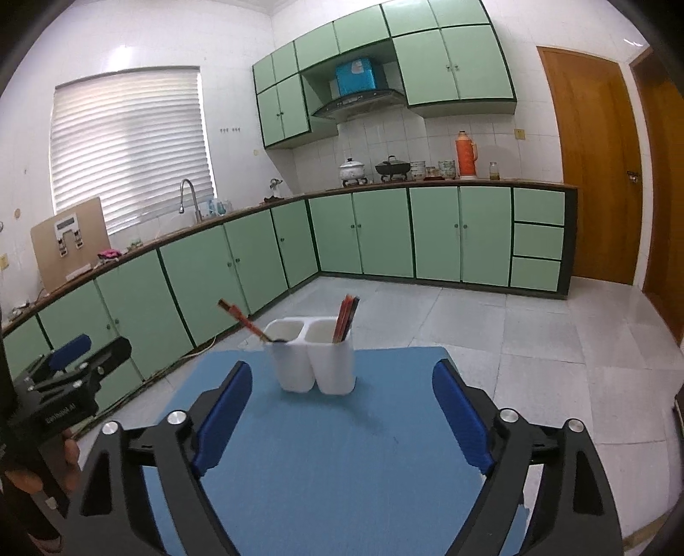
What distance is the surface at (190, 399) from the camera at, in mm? Approximately 459mm
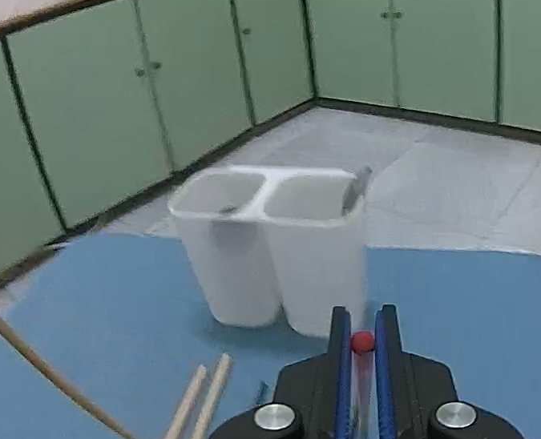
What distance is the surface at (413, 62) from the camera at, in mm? Approximately 1918mm
